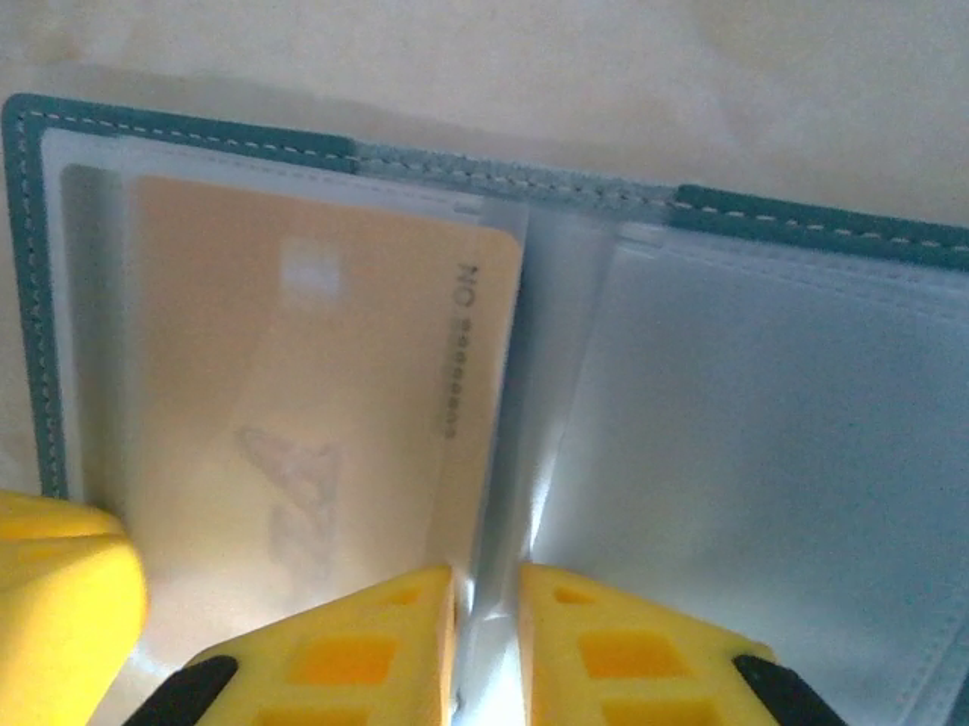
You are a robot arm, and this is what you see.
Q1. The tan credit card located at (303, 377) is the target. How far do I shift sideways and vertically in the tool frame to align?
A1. In the gripper frame, pointing the fingers straight at the tan credit card located at (303, 377) calls for a shift of 0.030 metres left and 0.029 metres up.

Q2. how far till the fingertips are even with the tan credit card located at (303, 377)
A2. 0.018 metres ahead.

